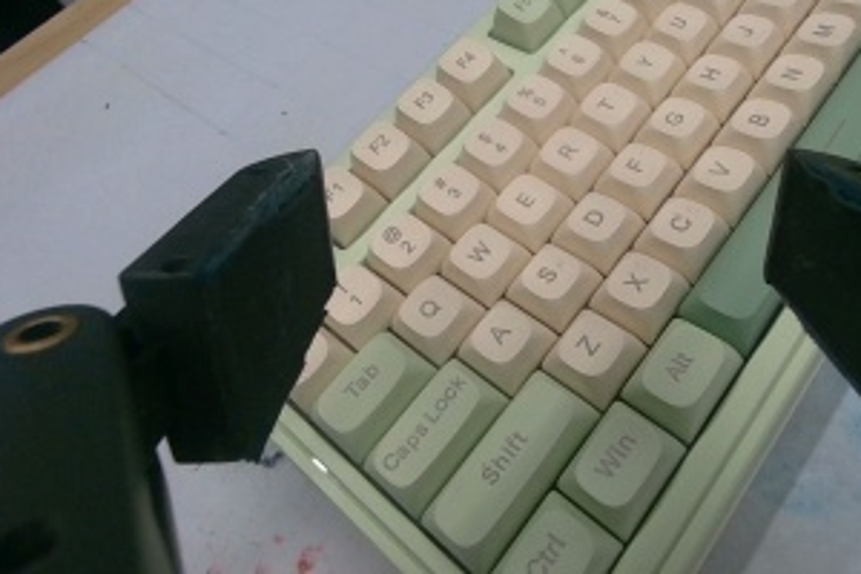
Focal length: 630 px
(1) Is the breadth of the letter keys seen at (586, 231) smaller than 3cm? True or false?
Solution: true
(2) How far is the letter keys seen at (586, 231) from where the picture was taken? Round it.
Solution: 0.15m
